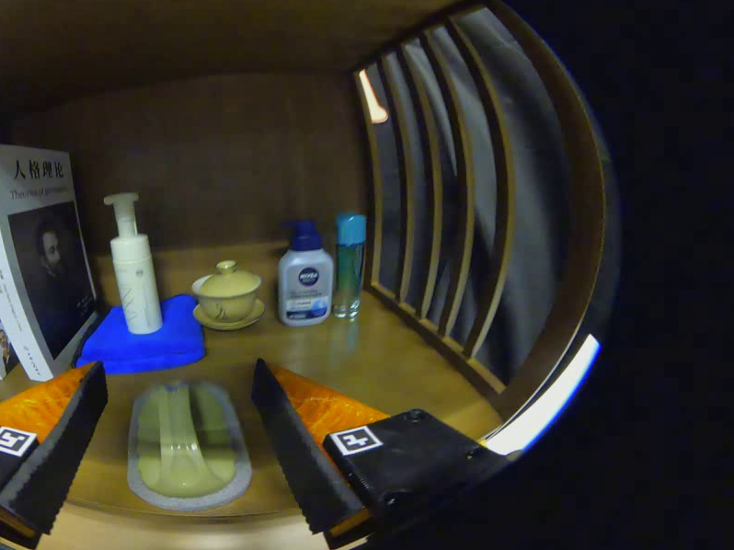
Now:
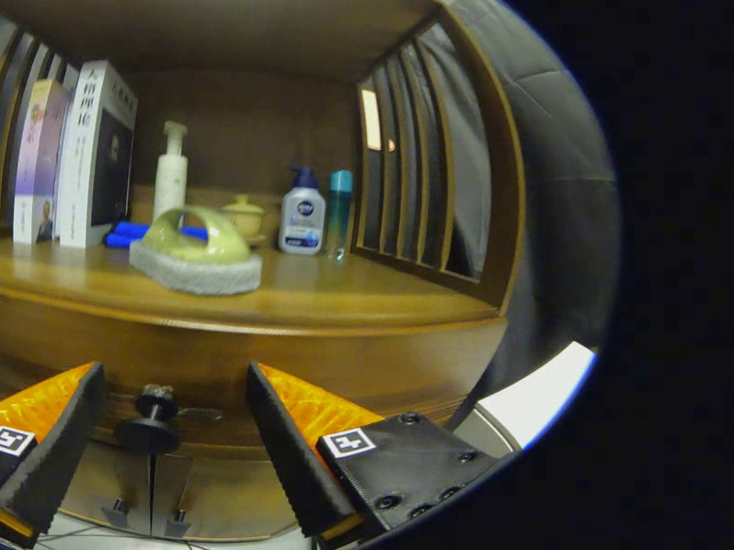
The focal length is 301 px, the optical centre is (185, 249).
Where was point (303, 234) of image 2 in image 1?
[308, 306]
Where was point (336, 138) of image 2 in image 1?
[336, 153]
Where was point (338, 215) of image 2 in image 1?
[350, 271]
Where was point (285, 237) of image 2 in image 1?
[286, 311]
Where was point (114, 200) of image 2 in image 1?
[74, 301]
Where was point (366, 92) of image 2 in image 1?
[369, 85]
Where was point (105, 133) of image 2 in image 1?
[27, 244]
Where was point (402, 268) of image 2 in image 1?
[426, 337]
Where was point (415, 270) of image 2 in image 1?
[440, 347]
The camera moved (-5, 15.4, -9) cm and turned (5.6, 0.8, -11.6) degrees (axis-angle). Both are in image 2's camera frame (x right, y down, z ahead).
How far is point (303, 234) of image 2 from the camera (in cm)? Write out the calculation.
Match in image 1: (308, 306)
Lens distortion: too large to triangulate
Depth by eye ≈ 39.0 cm
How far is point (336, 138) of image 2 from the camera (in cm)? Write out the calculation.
Match in image 1: (336, 153)
Lens distortion: too large to triangulate
Depth by eye ≈ 45.2 cm
